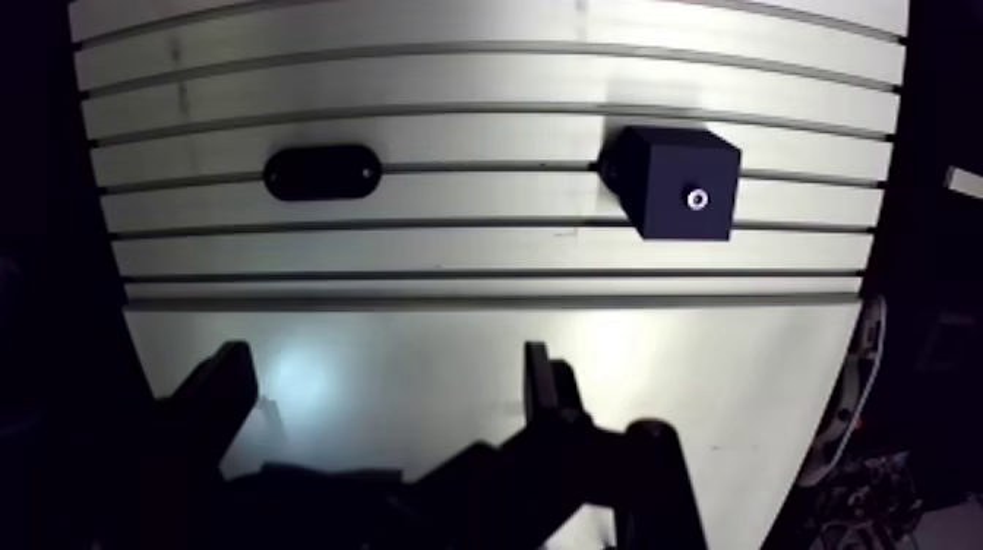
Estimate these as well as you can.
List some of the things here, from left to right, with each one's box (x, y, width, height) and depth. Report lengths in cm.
- black oval plate: [263, 145, 119, 57], 44.6 cm
- black box: [598, 127, 142, 113], 39.4 cm

